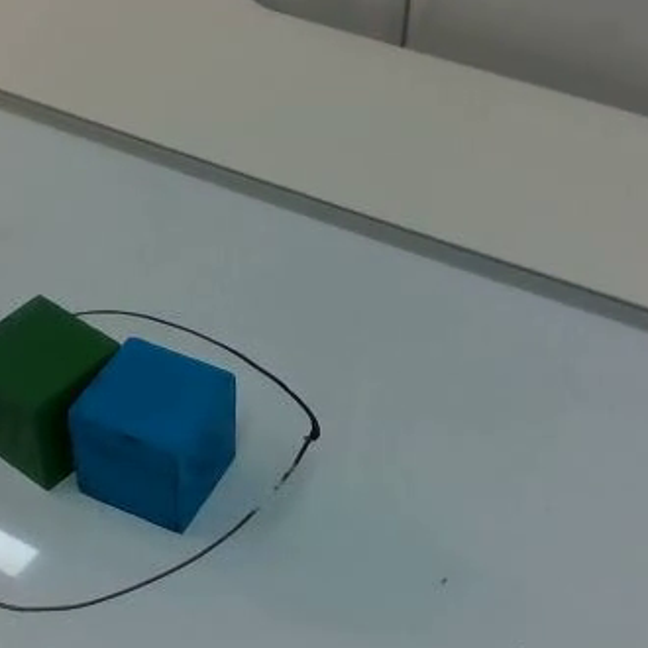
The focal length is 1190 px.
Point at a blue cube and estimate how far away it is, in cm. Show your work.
Location: (156, 429)
Edge pixels: (119, 509), (185, 356)
Size in the image = sqrt((185 - 119)^2 + (509 - 356)^2) = 167 px
Physical size ≈ 6.8 cm
Depth = focal length * physical size / size in the image = 1190 * 6.8 / 167 = 48.5 cm
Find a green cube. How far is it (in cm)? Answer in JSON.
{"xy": [32, 387], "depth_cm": 47.1}
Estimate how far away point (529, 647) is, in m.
0.453
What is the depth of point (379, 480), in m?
0.508
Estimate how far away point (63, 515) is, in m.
0.492
